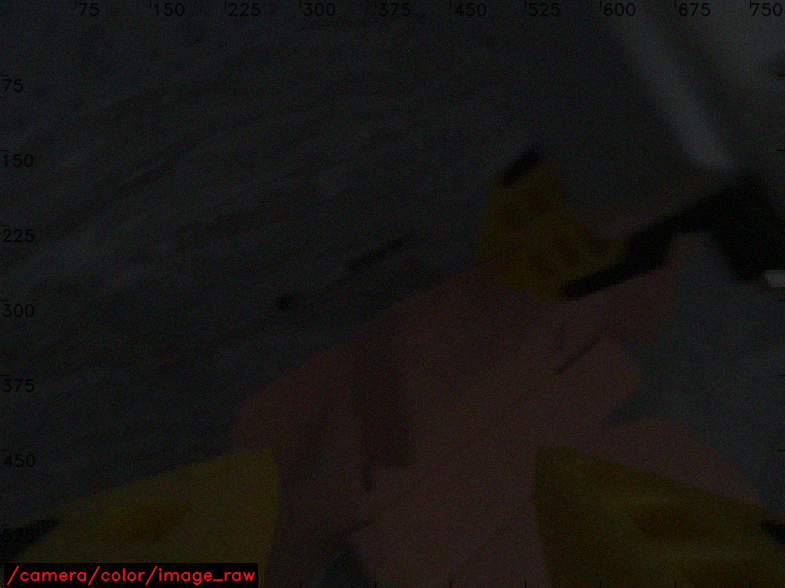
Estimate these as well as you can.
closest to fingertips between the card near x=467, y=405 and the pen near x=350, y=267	the card
